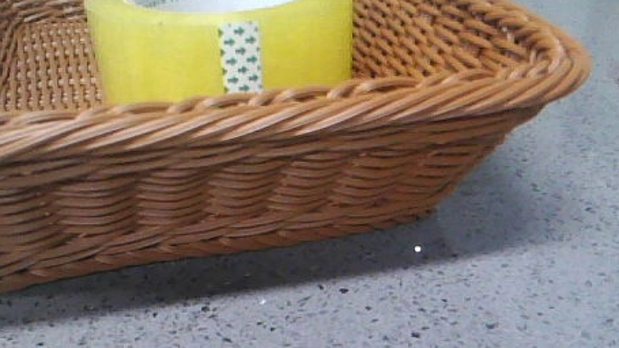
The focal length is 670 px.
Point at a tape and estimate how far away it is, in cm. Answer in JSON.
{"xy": [218, 30], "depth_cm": 24.3}
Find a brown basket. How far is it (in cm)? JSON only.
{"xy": [271, 109], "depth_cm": 17.7}
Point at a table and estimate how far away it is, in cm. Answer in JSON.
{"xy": [570, 325], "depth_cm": 20.6}
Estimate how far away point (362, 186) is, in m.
0.213
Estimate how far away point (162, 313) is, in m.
0.212
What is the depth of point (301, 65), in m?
0.261
